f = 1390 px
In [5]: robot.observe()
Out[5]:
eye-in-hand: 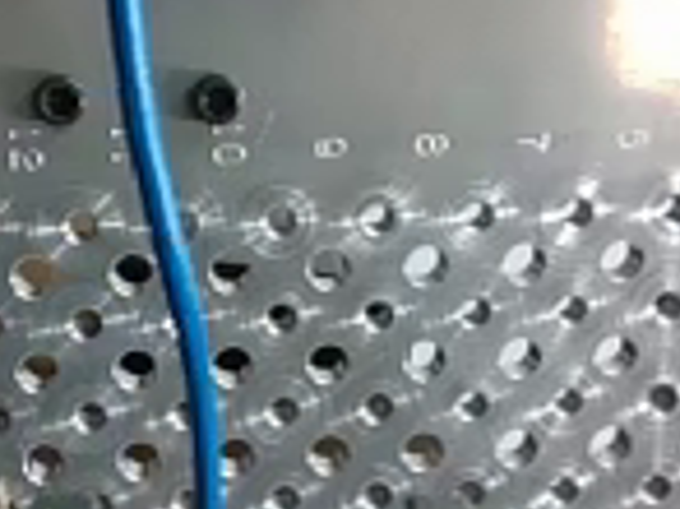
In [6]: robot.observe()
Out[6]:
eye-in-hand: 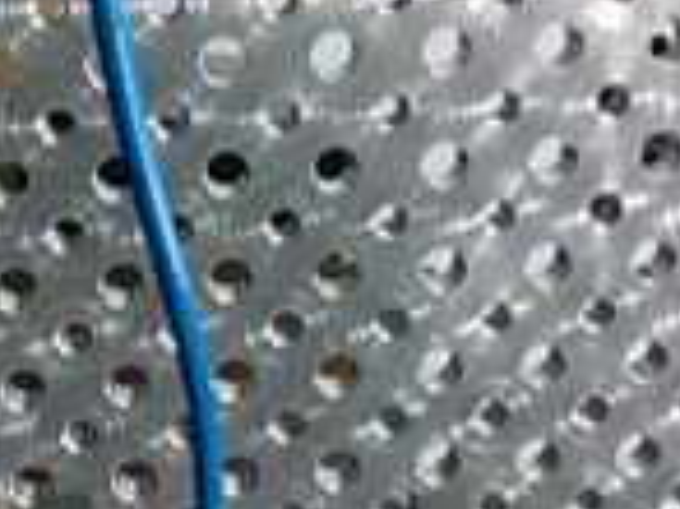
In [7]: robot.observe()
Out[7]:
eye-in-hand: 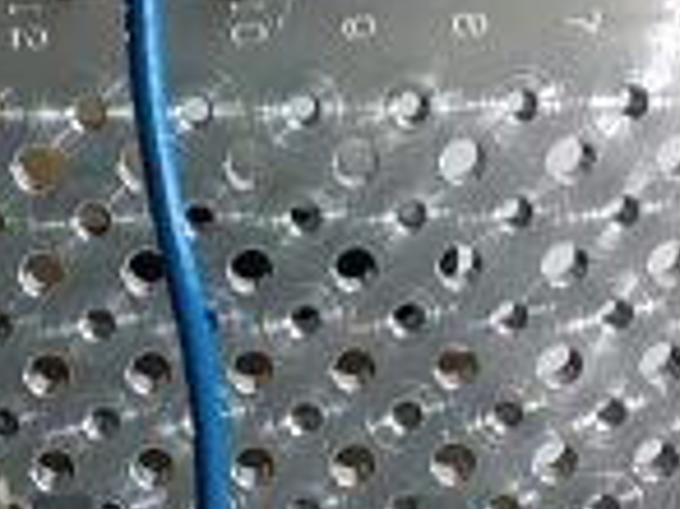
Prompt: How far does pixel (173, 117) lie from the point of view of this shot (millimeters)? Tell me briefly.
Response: 258 millimetres.

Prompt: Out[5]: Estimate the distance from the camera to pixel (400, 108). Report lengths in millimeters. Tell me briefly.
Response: Depth: 279 millimetres.

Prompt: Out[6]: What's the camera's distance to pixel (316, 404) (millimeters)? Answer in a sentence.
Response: It's roughly 268 millimetres from the lens.

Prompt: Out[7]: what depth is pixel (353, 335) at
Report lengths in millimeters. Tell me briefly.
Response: About 270 millimetres from the camera.

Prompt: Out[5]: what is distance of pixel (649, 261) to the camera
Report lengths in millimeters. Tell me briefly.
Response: Roughly 291 millimetres.

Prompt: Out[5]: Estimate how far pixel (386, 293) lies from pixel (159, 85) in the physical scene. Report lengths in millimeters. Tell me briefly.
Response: Around 62 millimetres, point to point.

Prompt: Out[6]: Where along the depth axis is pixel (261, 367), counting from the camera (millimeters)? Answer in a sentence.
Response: The depth is 264 millimetres.

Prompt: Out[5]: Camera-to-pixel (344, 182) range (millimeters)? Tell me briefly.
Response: 280 millimetres.

